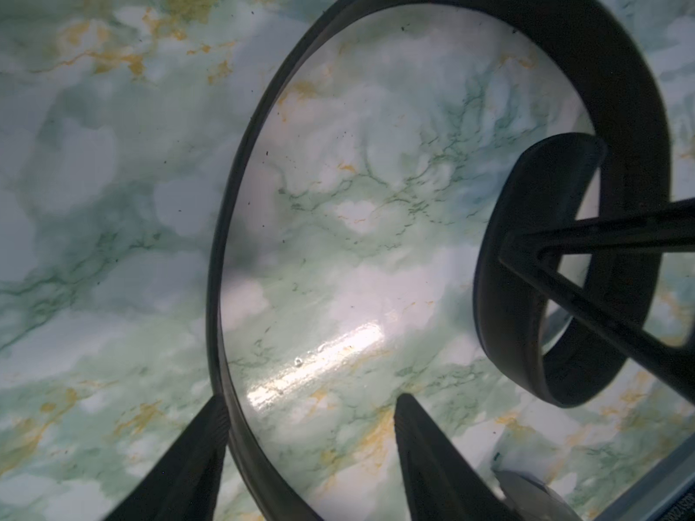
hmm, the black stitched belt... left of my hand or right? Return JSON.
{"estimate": "right"}
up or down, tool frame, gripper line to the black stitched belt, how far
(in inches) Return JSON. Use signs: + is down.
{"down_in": -4.6}
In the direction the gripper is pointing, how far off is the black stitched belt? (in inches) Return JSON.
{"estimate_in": 5.7}
